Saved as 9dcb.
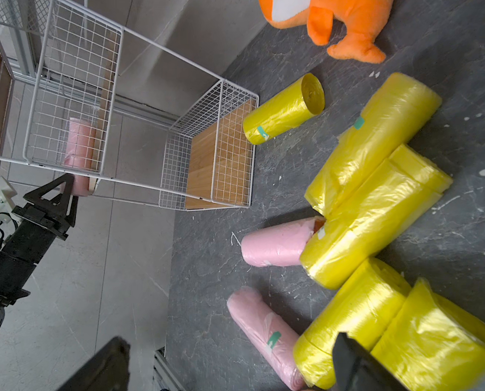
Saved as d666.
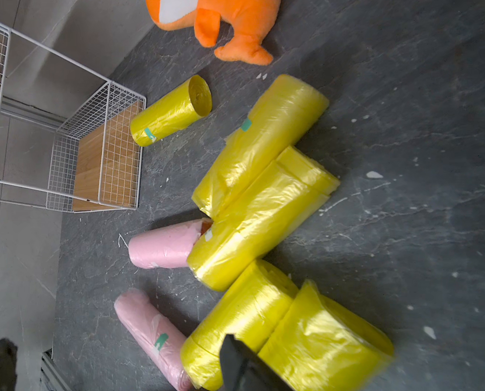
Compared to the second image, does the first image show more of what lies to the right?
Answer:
No
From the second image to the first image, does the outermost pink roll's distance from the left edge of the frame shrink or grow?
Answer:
Grow
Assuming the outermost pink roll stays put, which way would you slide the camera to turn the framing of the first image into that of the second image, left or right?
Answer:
Right
